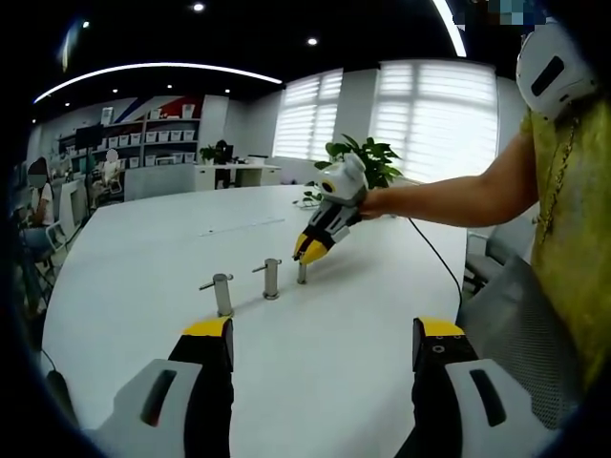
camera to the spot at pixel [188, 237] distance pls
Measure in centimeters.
Roughly 44.4 cm
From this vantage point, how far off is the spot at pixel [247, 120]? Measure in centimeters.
Roughly 474.8 cm
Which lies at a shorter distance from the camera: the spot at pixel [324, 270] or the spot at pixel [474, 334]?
The spot at pixel [474, 334]
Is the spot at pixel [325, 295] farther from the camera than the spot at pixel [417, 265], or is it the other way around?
The spot at pixel [417, 265]
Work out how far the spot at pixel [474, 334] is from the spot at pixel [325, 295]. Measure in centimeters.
Roughly 27.8 cm
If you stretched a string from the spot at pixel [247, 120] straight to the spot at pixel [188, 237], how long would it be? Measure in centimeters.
Roughly 558.4 cm
